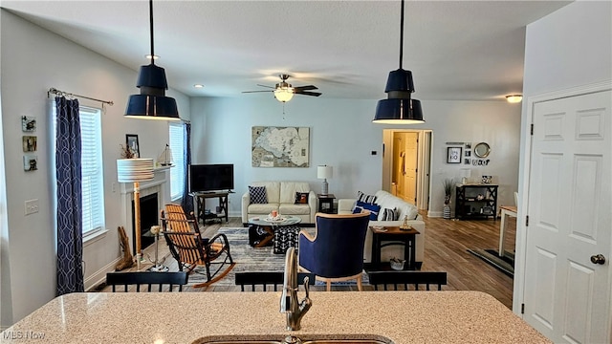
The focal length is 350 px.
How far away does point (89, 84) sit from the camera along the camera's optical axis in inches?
155

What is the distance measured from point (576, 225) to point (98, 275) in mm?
4767

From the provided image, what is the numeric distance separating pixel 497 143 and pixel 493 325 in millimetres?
7511

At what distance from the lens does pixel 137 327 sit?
1.42 m

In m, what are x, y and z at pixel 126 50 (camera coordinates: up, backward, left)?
(1.36, -3.86, 2.00)

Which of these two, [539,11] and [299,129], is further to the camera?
[299,129]

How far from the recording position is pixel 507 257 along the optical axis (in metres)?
5.11

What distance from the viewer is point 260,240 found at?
572cm

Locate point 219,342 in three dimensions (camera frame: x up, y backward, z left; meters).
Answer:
(-0.68, -1.37, 0.34)

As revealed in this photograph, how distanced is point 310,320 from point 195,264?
2961mm

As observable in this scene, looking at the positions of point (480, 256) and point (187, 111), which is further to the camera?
point (187, 111)

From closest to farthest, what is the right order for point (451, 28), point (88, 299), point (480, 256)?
point (88, 299) < point (451, 28) < point (480, 256)

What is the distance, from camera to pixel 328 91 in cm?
670

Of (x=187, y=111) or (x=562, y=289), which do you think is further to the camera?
(x=187, y=111)

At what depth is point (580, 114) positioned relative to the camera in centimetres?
242

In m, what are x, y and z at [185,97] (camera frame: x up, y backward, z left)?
(1.58, -7.39, 2.58)

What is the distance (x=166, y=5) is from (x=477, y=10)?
2.35 metres

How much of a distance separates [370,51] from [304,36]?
871 millimetres

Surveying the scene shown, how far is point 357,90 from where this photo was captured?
6.52m

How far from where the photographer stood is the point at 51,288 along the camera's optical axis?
131 inches

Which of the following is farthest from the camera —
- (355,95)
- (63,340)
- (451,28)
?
(355,95)

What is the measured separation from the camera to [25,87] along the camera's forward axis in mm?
2967

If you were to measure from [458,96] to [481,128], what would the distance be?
115cm
